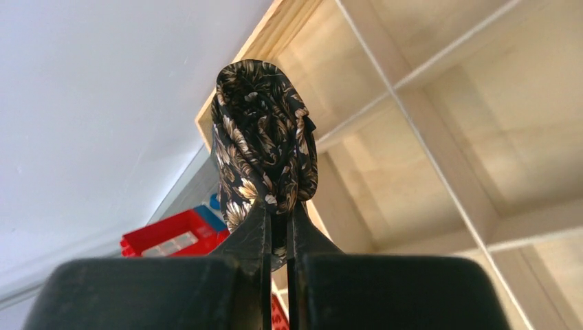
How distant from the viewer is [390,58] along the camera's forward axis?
201 millimetres

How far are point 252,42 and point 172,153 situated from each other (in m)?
0.26

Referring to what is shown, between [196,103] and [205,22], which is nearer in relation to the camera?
[205,22]

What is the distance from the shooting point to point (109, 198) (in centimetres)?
49.6

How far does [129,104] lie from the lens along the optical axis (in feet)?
0.98

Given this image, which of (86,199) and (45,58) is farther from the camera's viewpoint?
(86,199)

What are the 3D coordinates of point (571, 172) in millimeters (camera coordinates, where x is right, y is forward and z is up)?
(163, 169, -2)

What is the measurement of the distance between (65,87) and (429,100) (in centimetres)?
28.3

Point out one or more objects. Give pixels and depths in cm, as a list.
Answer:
- held roll (265, 137): 13.2 cm
- red brick (172, 237): 37.5 cm

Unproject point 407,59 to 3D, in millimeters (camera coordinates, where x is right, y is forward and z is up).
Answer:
(87, 216, 80)

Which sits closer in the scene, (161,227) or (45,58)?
(45,58)

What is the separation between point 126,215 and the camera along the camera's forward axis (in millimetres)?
623

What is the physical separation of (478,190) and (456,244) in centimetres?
3.9

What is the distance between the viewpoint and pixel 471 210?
177 mm

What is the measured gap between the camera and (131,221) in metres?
0.68

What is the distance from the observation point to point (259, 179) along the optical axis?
125 millimetres

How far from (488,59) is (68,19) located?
0.27 m

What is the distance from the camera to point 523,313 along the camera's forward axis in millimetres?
164
